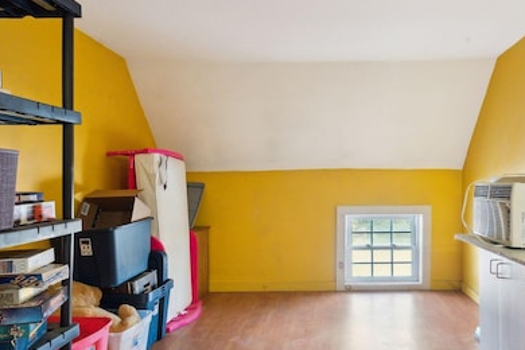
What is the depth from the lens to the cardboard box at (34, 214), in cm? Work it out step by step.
Opposite edges: (13, 214), (55, 211)
Real size parallel to the image plane ≈ 15.7 cm
Apparent size = √((55 - 13)² + (214 - 211)²) = 42 px
Focal length ≈ 400 px
Distance = focal length · real size / apparent size = 400 · 15.7 / 42 = 149.5 cm
